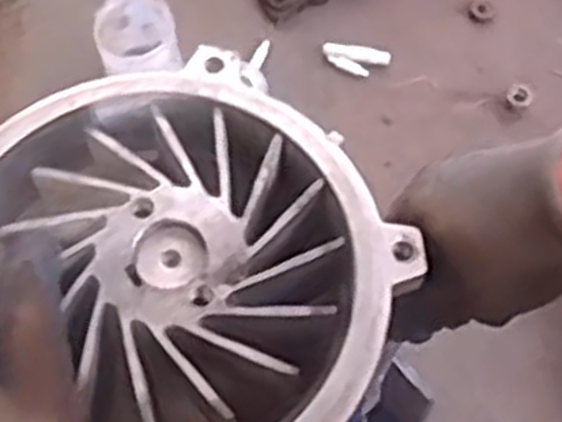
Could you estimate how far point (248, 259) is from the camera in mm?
406

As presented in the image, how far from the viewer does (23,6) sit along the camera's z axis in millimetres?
1049

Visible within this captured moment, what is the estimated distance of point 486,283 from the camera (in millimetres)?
472

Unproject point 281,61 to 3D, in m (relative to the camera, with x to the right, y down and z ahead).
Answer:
(0.000, -0.155, 1.013)

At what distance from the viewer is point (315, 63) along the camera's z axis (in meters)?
1.01

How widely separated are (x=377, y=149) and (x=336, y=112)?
5.6 cm

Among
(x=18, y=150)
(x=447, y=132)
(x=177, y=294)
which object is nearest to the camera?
(x=177, y=294)

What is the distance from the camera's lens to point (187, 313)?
15.63 inches

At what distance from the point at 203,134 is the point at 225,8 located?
2.041 feet

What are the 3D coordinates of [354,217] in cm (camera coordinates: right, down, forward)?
(3.1, 0.2, 41.2)

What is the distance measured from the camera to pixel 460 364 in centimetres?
87.2

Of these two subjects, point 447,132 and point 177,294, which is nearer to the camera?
point 177,294

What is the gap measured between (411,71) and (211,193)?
0.63m

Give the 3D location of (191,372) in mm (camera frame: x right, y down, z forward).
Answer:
(-35, 62, 390)

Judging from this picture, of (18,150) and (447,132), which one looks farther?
(447,132)

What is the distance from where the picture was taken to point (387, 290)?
403mm

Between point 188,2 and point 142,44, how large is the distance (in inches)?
2.75

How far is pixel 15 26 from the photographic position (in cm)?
104.2

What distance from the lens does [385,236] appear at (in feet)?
1.35

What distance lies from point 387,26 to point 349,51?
0.06 meters

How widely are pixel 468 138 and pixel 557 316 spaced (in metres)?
0.20

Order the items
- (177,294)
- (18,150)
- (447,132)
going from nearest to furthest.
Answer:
(177,294) → (18,150) → (447,132)
